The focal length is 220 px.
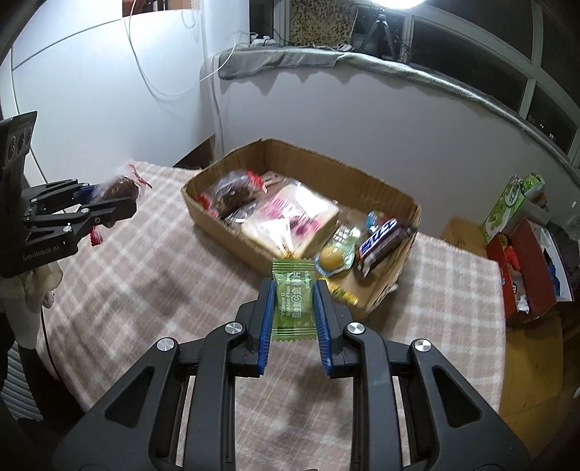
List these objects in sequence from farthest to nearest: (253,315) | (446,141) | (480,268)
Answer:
1. (446,141)
2. (480,268)
3. (253,315)

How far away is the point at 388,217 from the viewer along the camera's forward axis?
28.0 centimetres

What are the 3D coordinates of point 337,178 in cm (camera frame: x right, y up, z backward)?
(6.6, 7.1, -30.4)

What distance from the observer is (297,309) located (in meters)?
0.115

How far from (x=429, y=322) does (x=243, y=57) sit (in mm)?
794

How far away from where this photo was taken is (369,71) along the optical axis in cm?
47.2

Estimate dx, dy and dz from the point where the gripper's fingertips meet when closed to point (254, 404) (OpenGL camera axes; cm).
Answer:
(-3.4, -12.0, -2.3)

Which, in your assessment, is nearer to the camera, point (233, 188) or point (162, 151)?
point (233, 188)

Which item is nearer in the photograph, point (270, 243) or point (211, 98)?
point (270, 243)

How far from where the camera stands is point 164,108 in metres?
0.519

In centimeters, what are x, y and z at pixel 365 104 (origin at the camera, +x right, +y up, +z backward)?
(21.3, 35.7, -54.4)

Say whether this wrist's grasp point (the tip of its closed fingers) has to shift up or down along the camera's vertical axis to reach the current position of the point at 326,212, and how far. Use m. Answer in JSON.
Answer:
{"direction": "up", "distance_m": 0.056}

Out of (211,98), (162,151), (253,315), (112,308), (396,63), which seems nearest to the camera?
(253,315)

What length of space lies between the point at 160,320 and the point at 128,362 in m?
0.067

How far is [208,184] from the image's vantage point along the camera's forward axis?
0.289 meters

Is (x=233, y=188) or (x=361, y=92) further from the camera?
(x=361, y=92)

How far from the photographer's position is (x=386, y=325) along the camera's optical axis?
20.4 cm

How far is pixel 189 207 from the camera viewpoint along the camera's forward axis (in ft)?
0.844

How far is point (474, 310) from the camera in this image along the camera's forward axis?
0.661ft

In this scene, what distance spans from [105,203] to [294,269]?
158 mm

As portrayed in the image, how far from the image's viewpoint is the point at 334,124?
62.2cm

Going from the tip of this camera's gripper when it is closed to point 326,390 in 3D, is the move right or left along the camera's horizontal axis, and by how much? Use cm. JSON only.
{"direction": "right", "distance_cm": 3.1}

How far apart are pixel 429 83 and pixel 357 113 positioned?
242mm

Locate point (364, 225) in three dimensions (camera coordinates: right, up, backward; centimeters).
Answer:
(9.7, 0.5, -28.3)

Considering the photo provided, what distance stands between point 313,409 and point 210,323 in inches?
5.23

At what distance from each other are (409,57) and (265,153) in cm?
121.5

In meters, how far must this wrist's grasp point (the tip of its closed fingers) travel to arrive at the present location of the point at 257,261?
0.089
